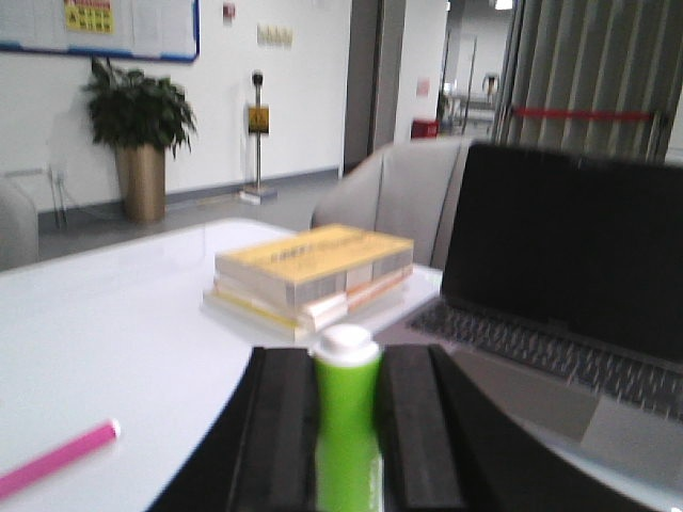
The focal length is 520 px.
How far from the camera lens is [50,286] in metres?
0.672

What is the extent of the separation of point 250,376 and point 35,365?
1.593ft

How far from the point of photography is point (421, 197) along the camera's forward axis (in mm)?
1092

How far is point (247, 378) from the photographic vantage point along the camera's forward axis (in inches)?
3.96

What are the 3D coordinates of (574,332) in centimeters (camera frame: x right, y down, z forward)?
(26.3, 9.8, 58.8)

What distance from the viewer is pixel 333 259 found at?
0.608 meters

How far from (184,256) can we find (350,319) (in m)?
0.320

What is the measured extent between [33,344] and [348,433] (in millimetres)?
527

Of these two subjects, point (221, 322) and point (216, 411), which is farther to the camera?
point (221, 322)

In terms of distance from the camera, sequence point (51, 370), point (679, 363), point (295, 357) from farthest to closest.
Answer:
point (679, 363), point (51, 370), point (295, 357)

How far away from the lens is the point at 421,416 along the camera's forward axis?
93mm

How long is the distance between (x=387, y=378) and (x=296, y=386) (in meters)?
0.019

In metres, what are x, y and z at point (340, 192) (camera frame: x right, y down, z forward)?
(0.006, -0.106, 1.091)

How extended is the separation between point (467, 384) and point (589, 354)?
0.511 m

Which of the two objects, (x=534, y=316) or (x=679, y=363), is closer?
(x=679, y=363)

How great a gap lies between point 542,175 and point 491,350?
8.14 inches

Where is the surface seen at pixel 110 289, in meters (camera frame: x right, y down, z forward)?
(-0.288, 0.058, 0.670)

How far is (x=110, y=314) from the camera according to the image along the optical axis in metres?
0.604

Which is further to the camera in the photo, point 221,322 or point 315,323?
point 221,322

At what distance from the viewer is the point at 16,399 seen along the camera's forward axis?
17.55 inches

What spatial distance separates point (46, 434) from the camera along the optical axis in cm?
40.6

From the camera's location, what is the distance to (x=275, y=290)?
564 millimetres

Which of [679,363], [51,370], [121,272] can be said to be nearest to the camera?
[51,370]
